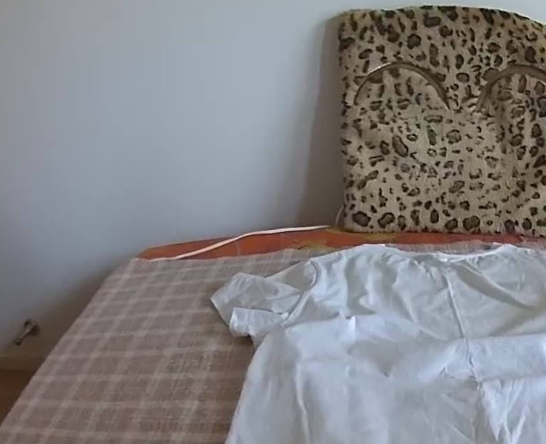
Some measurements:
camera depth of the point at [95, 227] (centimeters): 86
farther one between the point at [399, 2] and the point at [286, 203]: point at [286, 203]
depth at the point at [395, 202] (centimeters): 64
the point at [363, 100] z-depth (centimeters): 64
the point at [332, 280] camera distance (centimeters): 50
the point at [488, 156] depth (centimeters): 61
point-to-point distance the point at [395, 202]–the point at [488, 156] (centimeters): 16
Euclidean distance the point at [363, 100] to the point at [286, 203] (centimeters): 23
